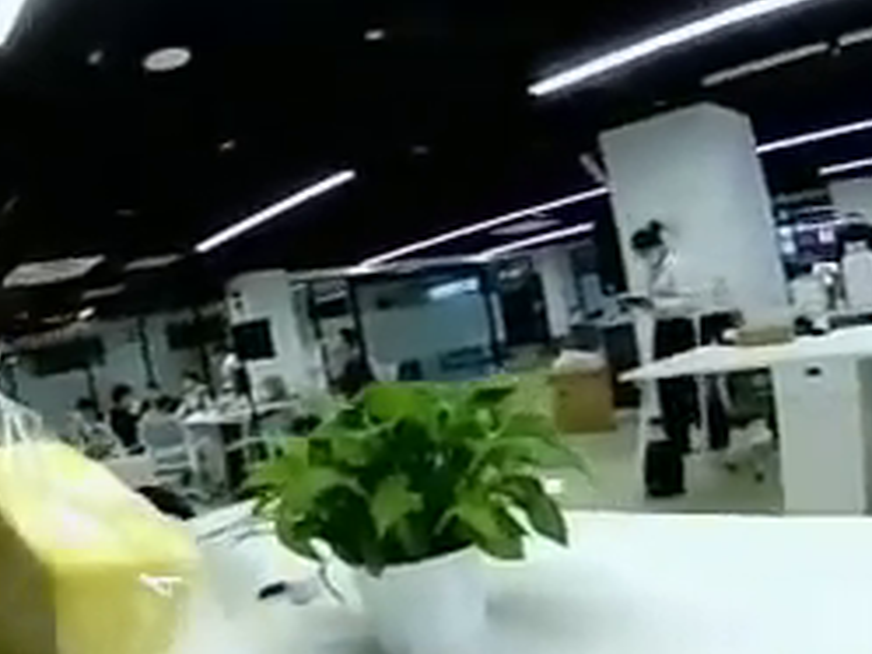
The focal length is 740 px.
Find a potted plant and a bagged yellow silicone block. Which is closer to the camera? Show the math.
Potted plant: at (418, 480), depth ~ 75.6 cm
Bagged yellow silicone block: at (75, 578), depth ~ 15.6 cm
Comparison: 15.6 < 75.6
Closer: bagged yellow silicone block
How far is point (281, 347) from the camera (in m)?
5.531
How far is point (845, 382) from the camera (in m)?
2.455
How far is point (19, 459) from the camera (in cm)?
18.8
